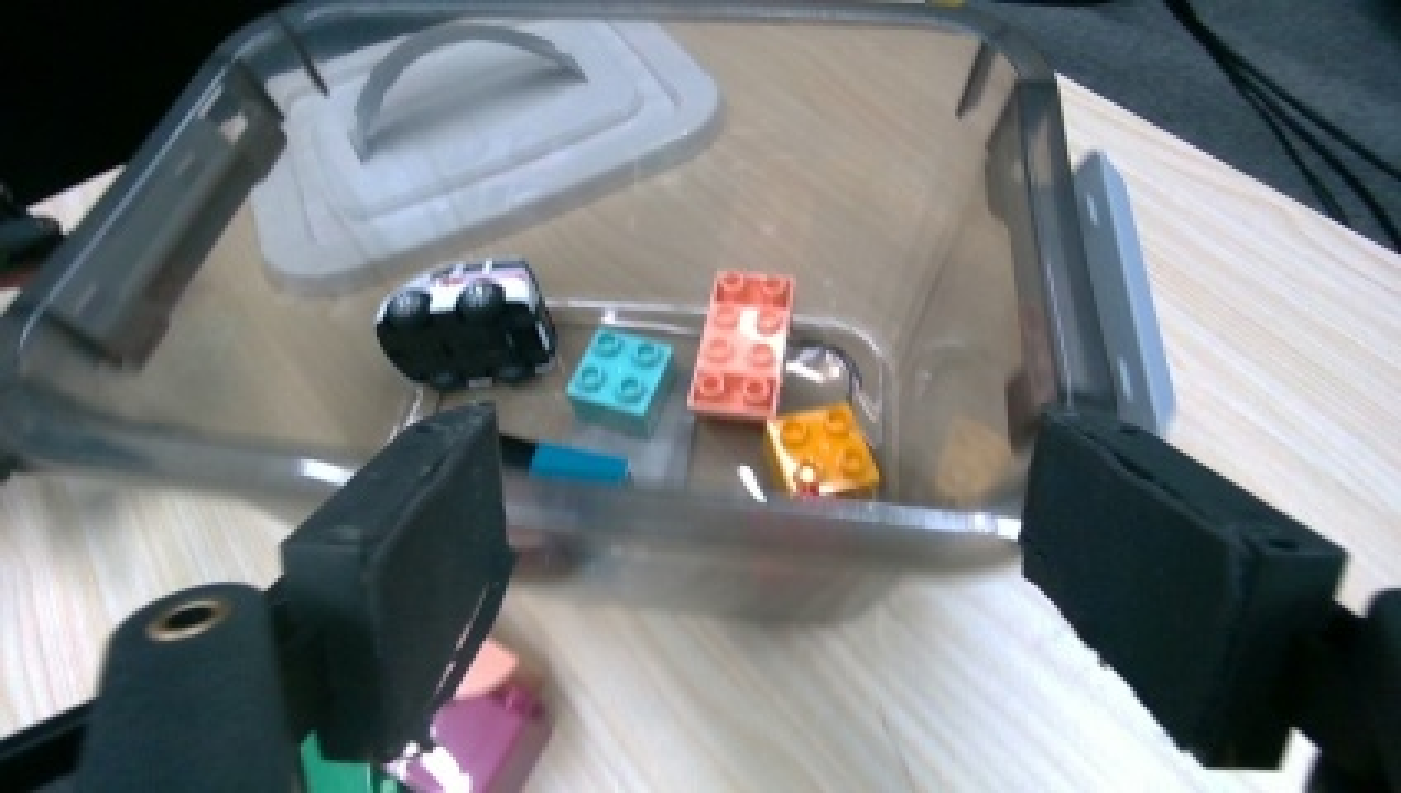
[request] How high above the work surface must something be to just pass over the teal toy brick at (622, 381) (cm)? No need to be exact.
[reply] 3 cm
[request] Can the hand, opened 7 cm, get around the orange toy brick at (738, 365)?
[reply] Yes
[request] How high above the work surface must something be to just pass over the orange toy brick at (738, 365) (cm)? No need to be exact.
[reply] 3 cm
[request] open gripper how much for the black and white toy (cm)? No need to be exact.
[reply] 6 cm
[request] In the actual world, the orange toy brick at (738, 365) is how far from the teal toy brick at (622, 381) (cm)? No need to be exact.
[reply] 4 cm
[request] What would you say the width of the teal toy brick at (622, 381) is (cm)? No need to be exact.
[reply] 3 cm
